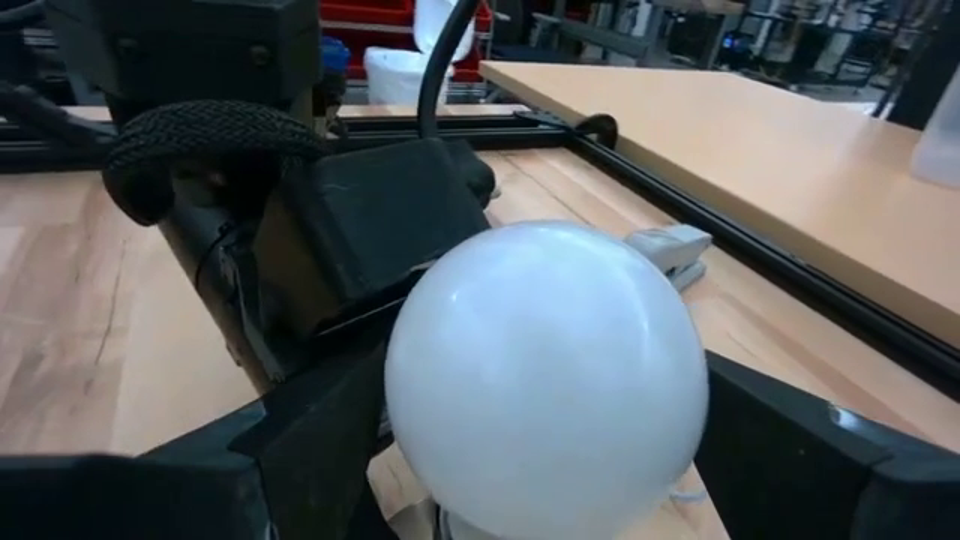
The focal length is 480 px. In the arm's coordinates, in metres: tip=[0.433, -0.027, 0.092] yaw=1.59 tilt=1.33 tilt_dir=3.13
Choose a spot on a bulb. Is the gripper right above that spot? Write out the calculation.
Bulb: pixel (548, 365)
Spot straight below the gripper: (526, 352)
Gap right in the image ≈ -0.001 m
Gap up in the image ≈ -0.024 m
Image right, in the arm's axes = (cos(yaw), sin(yaw)) = (cos(1.59), sin(1.59)) = (-0.019, 1.000)
Image up, in the arm's axes = (-sin(yaw), cos(yaw)) = (-1.000, -0.019)
Move = gap right · image right + gap up · image up = -0.001 · (-0.019, 1.000) + (-0.024) · (-1.000, -0.019) = (0.024, -0.001) m
Target = tip + move = (0.433, -0.027) + (0.024, -0.001) = (0.457, -0.028) m
Distance to move = √(0.024² + (-0.001)²) = 0.024 m
Lined up (within 0.02 m)? 0.024 ≥ 0.02, so no
